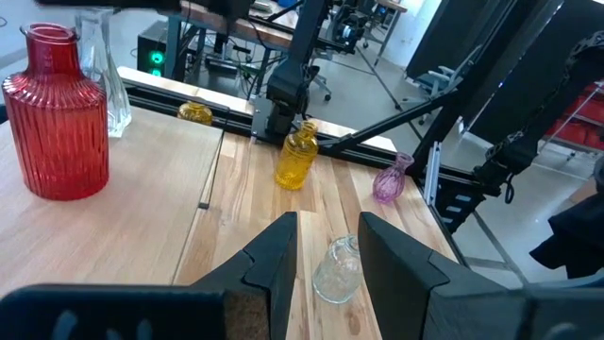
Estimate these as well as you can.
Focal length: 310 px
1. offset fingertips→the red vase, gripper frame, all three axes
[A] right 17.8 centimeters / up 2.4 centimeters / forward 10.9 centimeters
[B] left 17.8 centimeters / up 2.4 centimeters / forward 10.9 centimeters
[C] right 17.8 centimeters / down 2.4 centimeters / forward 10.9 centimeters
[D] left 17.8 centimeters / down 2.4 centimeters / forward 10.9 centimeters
B
